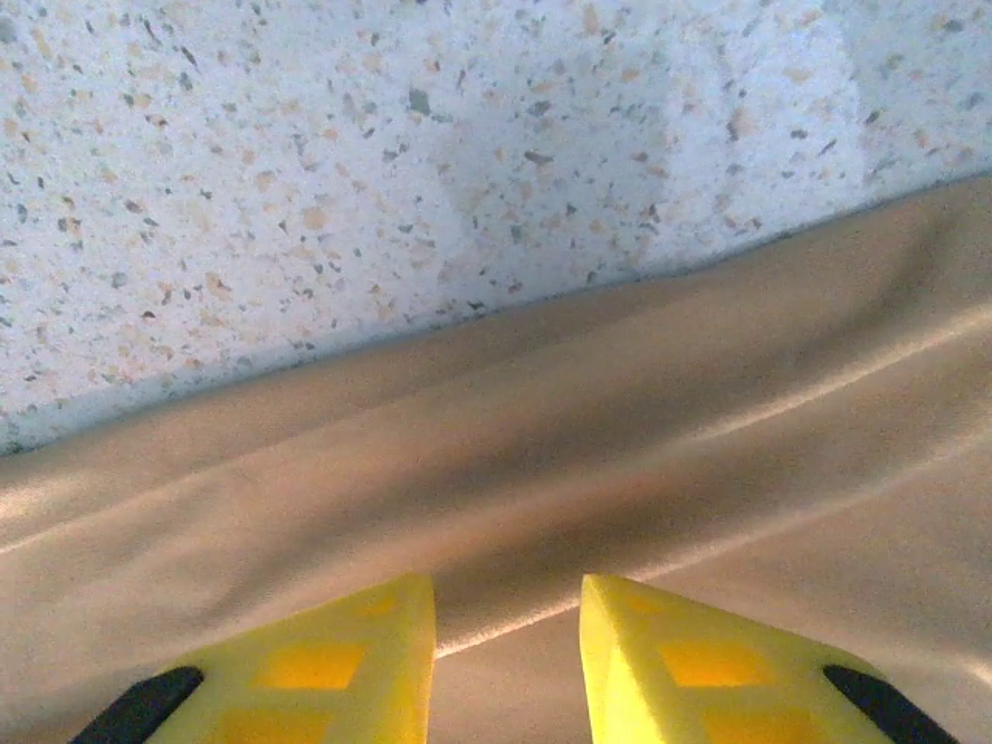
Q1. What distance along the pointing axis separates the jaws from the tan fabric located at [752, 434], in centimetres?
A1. 2.7

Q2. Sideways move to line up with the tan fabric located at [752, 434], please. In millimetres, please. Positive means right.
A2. +45

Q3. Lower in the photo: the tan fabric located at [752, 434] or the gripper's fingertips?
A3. the gripper's fingertips

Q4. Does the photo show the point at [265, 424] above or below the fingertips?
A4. above

